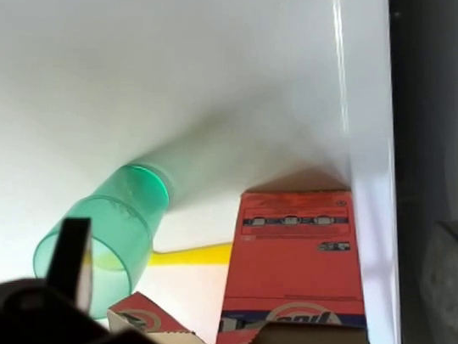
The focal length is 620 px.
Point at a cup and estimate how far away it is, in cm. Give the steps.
Pixel: (124, 207)
Opposite edges: (84, 198), (144, 268)
Span in the image = √((144 − 84)² + (268 − 198)²) = 92 px
Actual span ≈ 7.9 cm
Depth = focal length × actual span / span in the image = 620 × 7.9 / 92 = 53.2 cm
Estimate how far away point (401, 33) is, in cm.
69.5
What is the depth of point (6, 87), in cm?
58.8
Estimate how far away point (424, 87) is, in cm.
65.9
